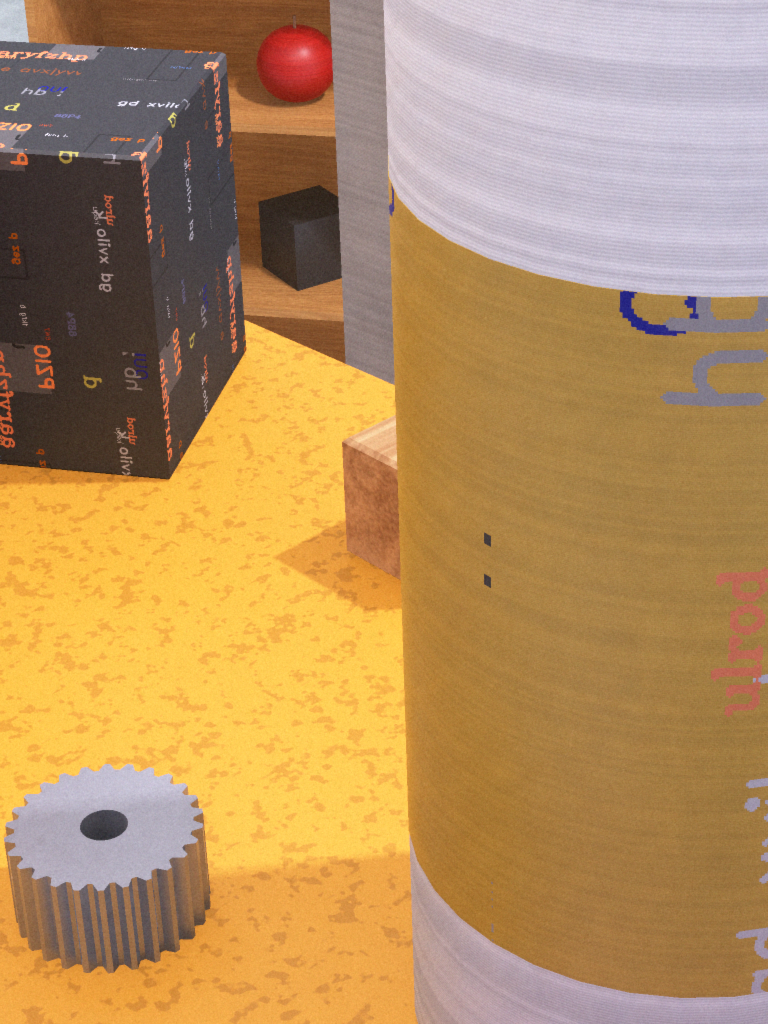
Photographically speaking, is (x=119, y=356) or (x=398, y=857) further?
(x=119, y=356)

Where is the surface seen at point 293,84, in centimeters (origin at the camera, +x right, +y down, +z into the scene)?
(-7.0, -33.0, 175.9)

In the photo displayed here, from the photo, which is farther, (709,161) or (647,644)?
(647,644)

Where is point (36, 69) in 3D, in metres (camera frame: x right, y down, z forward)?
(-0.085, -0.108, 0.555)

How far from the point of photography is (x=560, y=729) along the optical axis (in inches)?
12.54

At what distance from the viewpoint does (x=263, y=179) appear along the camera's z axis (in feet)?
6.379

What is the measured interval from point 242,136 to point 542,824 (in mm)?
1645

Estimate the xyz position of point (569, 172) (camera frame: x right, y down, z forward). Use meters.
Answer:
(0.022, -0.041, 0.275)

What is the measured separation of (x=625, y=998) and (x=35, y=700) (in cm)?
17.6

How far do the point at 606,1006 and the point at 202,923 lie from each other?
98mm

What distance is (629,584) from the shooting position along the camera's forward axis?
0.989 ft

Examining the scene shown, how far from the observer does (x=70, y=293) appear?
528 mm

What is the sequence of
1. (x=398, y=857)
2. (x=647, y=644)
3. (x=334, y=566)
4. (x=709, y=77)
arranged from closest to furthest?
(x=709, y=77) → (x=647, y=644) → (x=398, y=857) → (x=334, y=566)

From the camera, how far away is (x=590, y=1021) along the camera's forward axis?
1.129ft

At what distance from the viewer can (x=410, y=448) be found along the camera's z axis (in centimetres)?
32.3

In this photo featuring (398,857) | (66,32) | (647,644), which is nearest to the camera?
(647,644)

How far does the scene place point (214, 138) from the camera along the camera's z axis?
0.559 metres

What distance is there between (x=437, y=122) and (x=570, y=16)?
28mm

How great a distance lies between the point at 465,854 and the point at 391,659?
0.139m

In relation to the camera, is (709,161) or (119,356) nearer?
(709,161)

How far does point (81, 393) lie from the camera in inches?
21.32

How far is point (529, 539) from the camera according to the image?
305 mm

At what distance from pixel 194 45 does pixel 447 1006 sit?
1.604 metres
